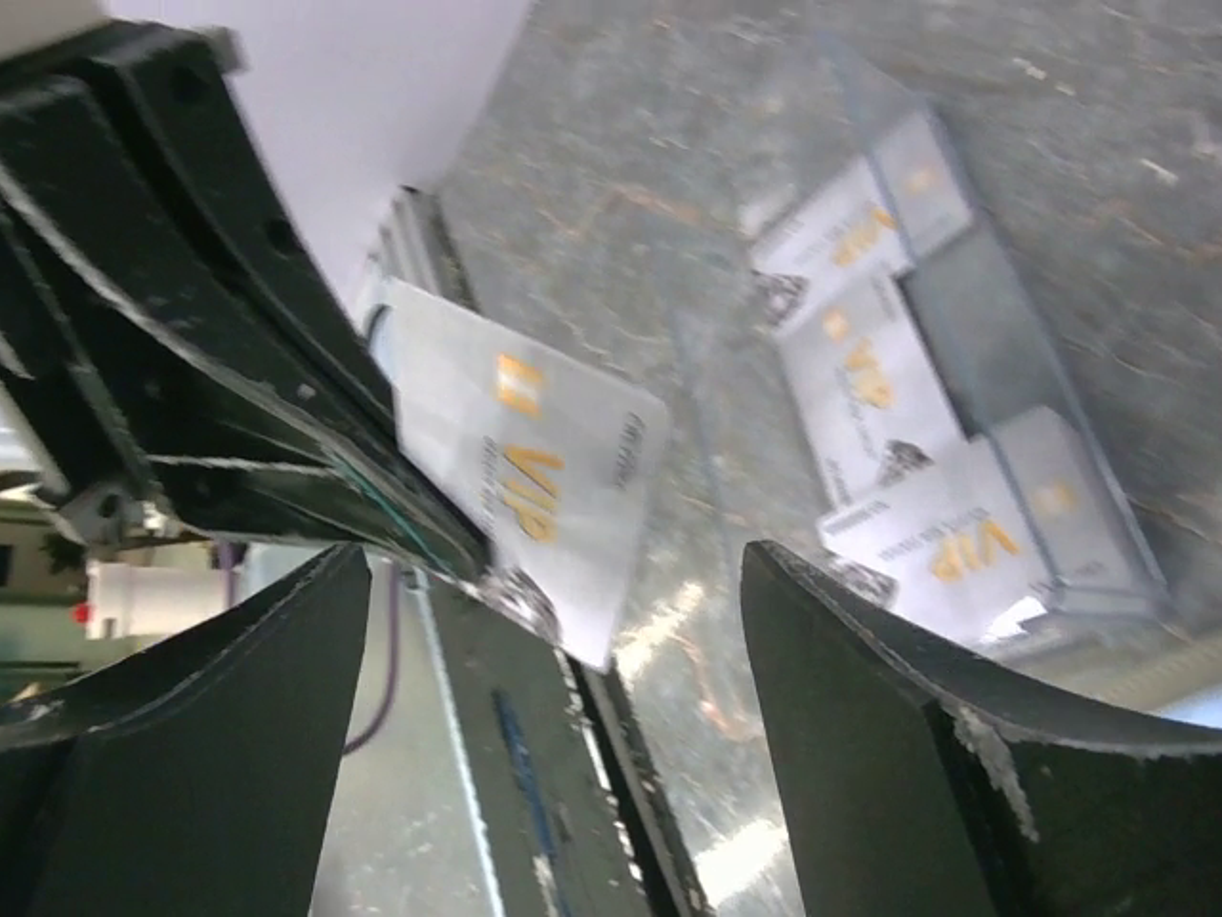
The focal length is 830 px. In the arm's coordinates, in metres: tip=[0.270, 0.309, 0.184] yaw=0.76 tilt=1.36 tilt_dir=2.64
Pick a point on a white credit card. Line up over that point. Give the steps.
White credit card: at (860, 371)
Where the gripper would land: (632, 567)
Error right in the image ≈ -0.043 m (measured in the arm's xy plane; from this camera angle, the point appears right of the landing spot)
Error up in the image ≈ 0.097 m
Image right, in the arm's axes = (cos(yaw), sin(yaw)) = (cos(0.76), sin(0.76)) = (0.725, 0.689)
Image up, in the arm's axes = (-sin(yaw), cos(yaw)) = (-0.689, 0.725)
Move = error right × image right + error up × image up = -0.043 × (0.725, 0.689) + 0.097 × (-0.689, 0.725) = (-0.098, 0.041) m
New position = tip + move = (0.270, 0.309) + (-0.098, 0.041) = (0.172, 0.350) m
Distance to move = √((-0.098)² + 0.041²) = 0.106 m
Lined up to begin with (within 0.02 m)? 0.106 ≥ 0.02, so no
